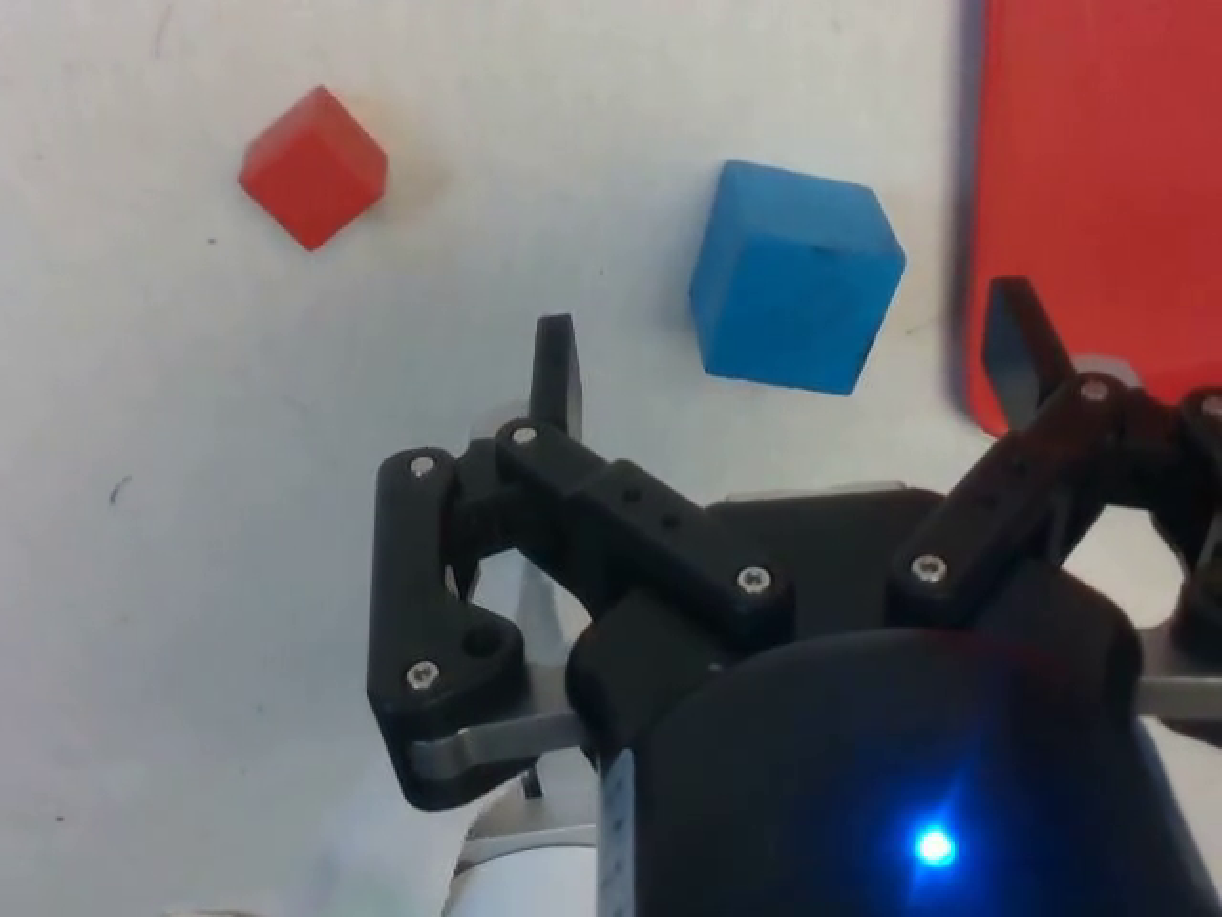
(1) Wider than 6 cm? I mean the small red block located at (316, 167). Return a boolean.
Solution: false
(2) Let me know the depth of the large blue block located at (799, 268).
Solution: about 33.0 cm
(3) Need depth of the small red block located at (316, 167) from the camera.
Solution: about 33.0 cm
